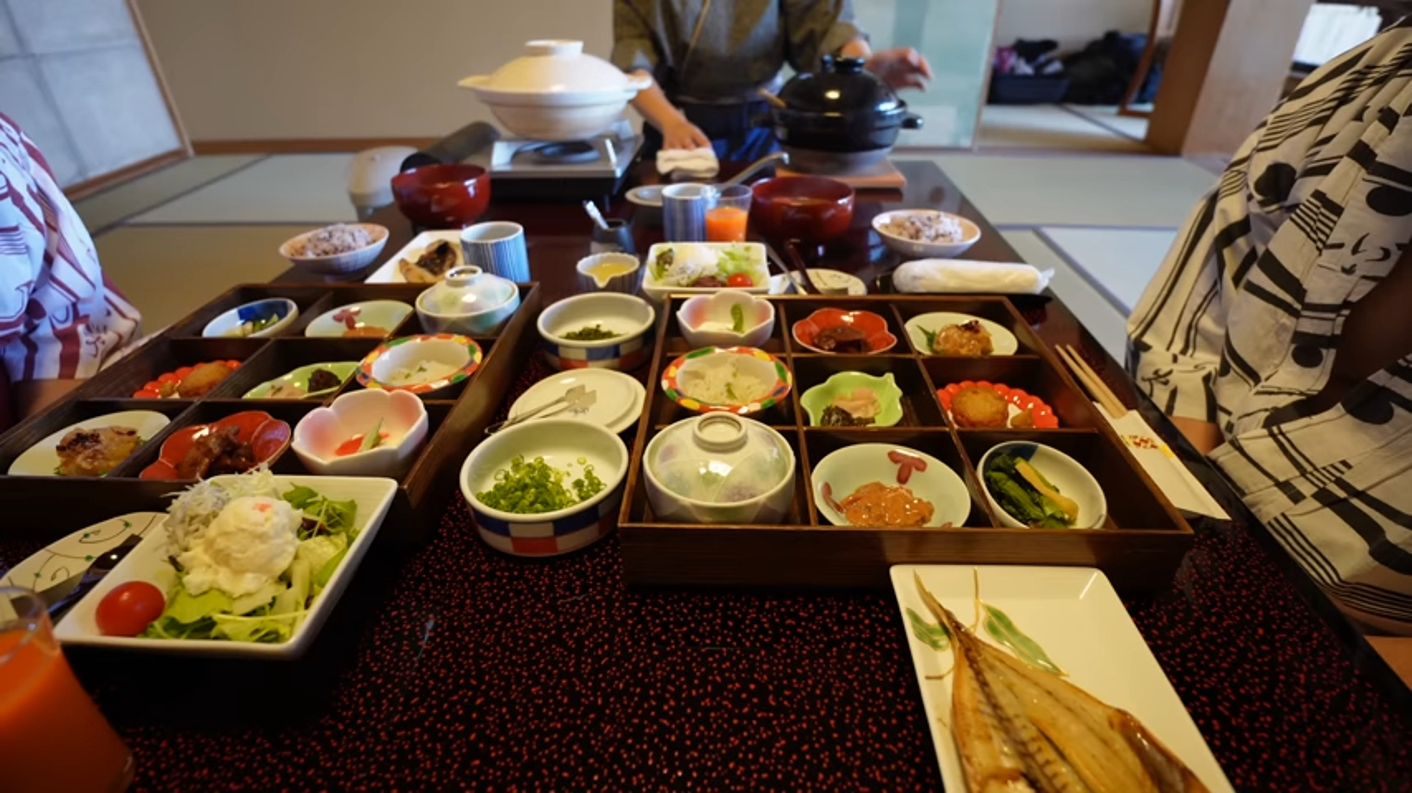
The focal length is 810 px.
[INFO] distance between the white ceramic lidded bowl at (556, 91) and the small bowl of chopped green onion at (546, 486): 25.4in
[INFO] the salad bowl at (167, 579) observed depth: 18.1in
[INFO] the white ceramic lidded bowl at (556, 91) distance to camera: 39.8in
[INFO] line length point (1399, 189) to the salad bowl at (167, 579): 34.4in
